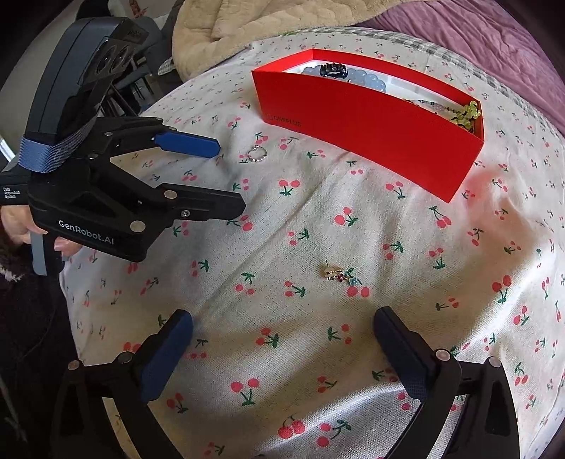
Prompt: i need the depth for the spot at [186, 116]
Options: 105 mm | 228 mm
Response: 228 mm

Prompt: i need the depth for the spot at [349, 225]
Options: 123 mm | 76 mm
Response: 123 mm

Prompt: i need the depth for the spot at [293, 268]
Options: 118 mm | 64 mm
Response: 118 mm

